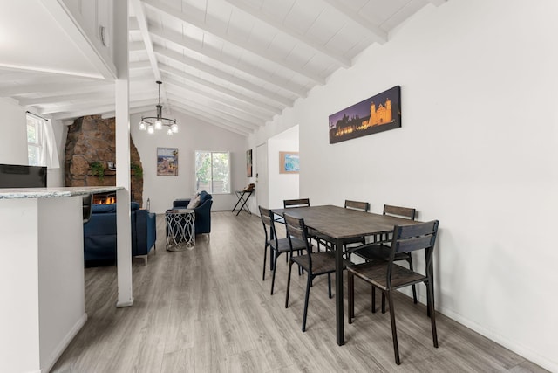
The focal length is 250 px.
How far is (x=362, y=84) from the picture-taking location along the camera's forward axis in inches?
113

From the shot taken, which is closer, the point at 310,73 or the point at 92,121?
the point at 310,73

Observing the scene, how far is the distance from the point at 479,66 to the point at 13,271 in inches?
121

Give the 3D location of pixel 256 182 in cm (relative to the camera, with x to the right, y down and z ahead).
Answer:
(-64, -13, 728)

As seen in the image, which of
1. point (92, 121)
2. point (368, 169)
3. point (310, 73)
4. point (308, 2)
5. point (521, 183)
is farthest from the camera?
point (92, 121)

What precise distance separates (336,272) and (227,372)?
86 cm

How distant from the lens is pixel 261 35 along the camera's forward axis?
9.70 ft

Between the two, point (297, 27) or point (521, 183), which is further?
point (297, 27)

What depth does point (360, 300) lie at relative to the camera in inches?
88.9

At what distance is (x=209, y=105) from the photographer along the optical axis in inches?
247

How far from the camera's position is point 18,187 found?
2207mm

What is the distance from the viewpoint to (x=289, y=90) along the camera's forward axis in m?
4.01

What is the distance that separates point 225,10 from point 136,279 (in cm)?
304

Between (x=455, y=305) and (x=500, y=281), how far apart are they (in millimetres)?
416

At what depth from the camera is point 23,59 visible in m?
1.82

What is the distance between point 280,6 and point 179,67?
2.89 m

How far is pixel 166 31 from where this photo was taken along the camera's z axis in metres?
3.37

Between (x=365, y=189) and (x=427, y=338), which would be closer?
(x=427, y=338)

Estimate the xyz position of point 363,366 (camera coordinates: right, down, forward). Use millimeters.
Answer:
(486, 1037, 1451)

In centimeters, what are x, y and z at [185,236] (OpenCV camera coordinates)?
(-154, 82, 412)

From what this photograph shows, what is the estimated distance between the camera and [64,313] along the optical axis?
5.31ft

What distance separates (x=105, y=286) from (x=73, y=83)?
363cm

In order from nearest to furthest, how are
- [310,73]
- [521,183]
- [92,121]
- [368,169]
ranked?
[521,183], [368,169], [310,73], [92,121]
